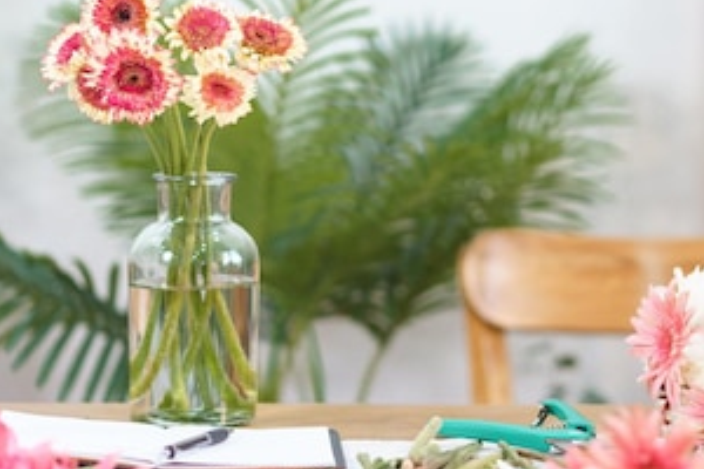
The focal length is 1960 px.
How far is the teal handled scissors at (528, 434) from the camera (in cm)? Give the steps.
Edge pixels: (437, 438), (580, 413)
True size across the view ≈ 10.7 cm
Size in the image = √((580 - 437)² + (438 - 413)²) = 145 px
Depth = focal length · true size / size in the image = 1960 · 10.7 / 145 = 144.6 cm
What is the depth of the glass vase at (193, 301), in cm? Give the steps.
Edge pixels: (193, 176), (193, 422)
True size across the view ≈ 19.3 cm
Size in the image = 422 - 176 = 246 px
Depth = focal length · true size / size in the image = 1960 · 19.3 / 246 = 153.8 cm
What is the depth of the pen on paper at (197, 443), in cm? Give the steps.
Edge pixels: (163, 454), (232, 430)
True size across the view ≈ 5.4 cm
Size in the image = √((232 - 163)² + (454 - 430)²) = 73 px
Depth = focal length · true size / size in the image = 1960 · 5.4 / 73 = 145.0 cm
